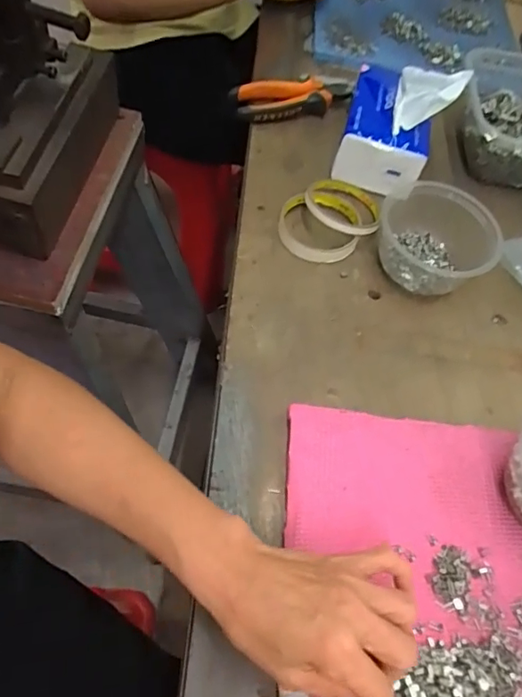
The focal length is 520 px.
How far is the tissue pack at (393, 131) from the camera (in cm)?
56.9
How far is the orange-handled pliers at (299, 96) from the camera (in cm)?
63.3
